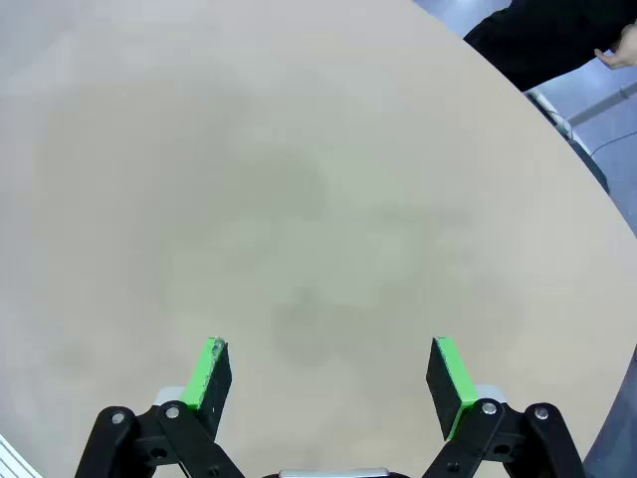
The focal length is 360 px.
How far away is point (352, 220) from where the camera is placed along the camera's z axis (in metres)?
0.266

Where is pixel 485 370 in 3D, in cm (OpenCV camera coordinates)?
(14.1, 10.7, 27.2)

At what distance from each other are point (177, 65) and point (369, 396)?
1.006ft

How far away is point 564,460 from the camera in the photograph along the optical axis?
0.067 metres

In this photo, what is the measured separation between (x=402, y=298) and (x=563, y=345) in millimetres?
190

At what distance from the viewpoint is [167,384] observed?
22.9 centimetres

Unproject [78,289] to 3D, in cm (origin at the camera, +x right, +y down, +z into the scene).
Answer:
(-18.1, 3.3, 22.6)

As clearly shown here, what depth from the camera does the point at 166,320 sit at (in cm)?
23.6

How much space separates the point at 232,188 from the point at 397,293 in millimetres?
145

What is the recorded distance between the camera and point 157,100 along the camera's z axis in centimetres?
25.1

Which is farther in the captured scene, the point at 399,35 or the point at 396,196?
the point at 399,35

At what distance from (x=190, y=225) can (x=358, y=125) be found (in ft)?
0.496

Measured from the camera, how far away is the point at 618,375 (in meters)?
0.303

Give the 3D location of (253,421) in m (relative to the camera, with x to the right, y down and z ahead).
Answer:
(-0.049, 0.128, 0.237)

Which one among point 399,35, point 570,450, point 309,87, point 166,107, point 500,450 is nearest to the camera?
point 570,450

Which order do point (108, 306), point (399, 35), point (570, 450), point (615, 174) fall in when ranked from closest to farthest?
point (570, 450) → point (108, 306) → point (399, 35) → point (615, 174)

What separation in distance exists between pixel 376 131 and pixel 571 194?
0.740ft

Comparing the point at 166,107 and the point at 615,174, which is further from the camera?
the point at 615,174

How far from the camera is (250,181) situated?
0.842 feet

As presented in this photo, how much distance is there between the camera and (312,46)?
279 mm

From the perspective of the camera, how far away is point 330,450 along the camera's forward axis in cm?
24.4

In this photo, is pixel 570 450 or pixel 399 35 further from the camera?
pixel 399 35

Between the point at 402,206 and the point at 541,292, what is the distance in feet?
0.532
